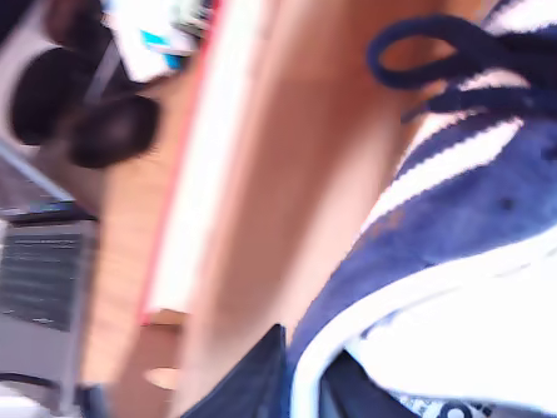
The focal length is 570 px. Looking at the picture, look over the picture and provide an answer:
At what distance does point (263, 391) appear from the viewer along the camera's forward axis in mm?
97

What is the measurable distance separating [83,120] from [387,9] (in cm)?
47.9

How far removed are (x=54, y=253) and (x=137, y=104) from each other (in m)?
0.227

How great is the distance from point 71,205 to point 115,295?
12.5 centimetres

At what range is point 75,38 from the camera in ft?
2.512

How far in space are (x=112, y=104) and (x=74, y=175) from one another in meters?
0.180

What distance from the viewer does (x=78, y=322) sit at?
2.133 feet

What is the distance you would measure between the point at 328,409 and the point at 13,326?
735 mm

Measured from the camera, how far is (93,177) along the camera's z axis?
2.417ft

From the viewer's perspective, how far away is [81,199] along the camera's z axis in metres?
0.750

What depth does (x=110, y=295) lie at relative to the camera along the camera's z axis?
0.639 m

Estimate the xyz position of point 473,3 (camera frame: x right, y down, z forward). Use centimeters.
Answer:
(11.4, -12.0, 33.5)

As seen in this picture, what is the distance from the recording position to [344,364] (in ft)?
0.354

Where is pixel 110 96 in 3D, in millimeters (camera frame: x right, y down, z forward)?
(-199, -133, 686)

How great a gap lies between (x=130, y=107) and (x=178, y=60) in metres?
0.072

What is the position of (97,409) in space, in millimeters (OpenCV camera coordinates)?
(-94, 104, 295)

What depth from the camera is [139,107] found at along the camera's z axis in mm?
621

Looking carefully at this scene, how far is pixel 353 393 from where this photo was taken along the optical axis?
9.5 cm
